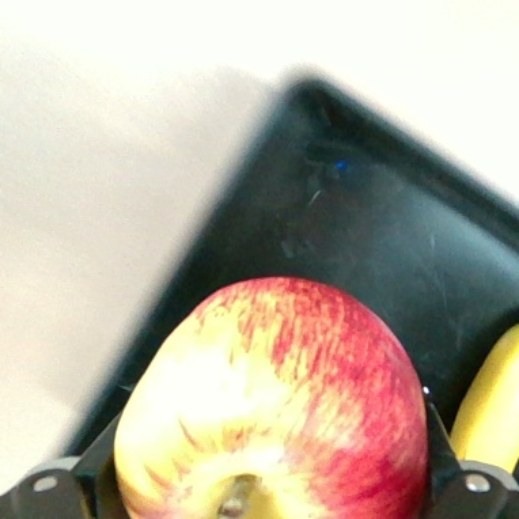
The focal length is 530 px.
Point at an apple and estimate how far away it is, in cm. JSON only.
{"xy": [271, 435], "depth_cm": 10.6}
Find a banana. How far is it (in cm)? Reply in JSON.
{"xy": [508, 394], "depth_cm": 28.8}
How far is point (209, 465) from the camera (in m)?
0.108
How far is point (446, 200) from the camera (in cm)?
30.9
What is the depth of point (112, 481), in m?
0.124
